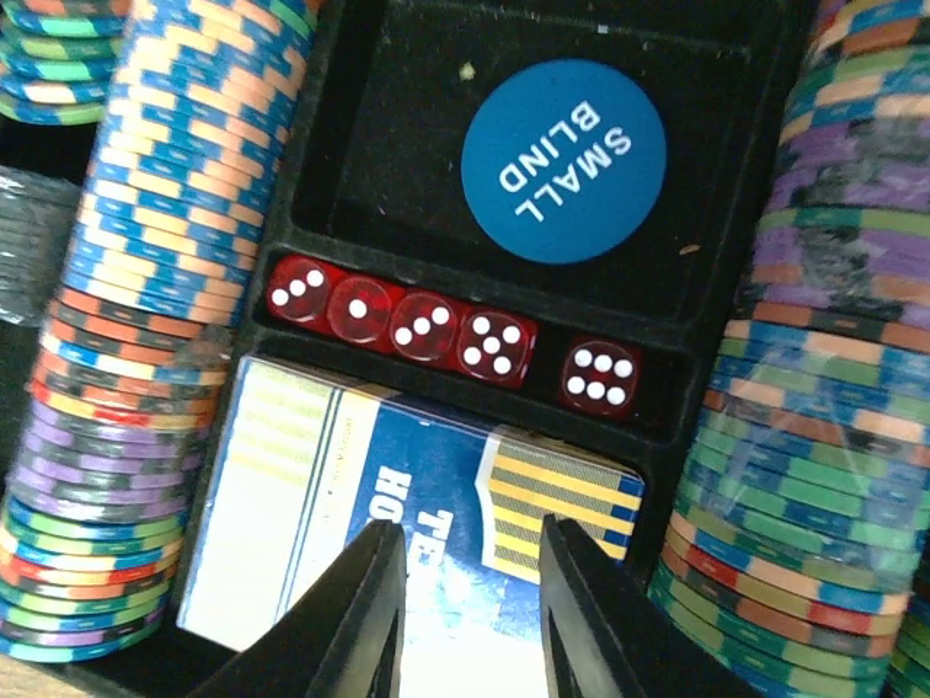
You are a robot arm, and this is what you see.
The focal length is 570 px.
Input: Planning a pinch grasp on the blue disc at (563, 151): how wide is it?
Output: 1.9 inches
